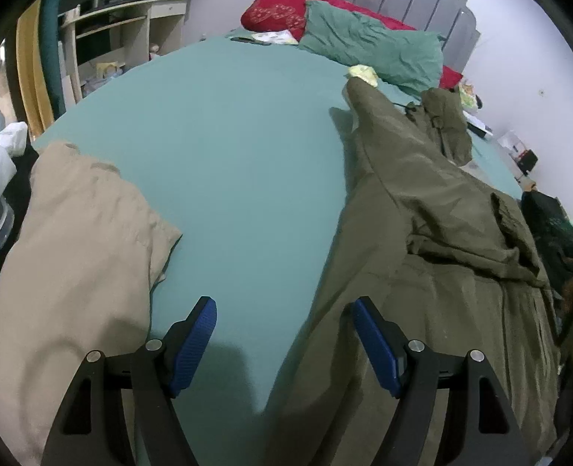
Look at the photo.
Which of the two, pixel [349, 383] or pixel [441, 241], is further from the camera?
Pixel [441, 241].

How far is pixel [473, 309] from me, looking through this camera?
Roughly 16 centimetres.

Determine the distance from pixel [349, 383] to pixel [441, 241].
Roughly 15 centimetres.

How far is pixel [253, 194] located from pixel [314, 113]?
Roughly 20 centimetres.

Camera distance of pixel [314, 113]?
Roughly 31 centimetres.

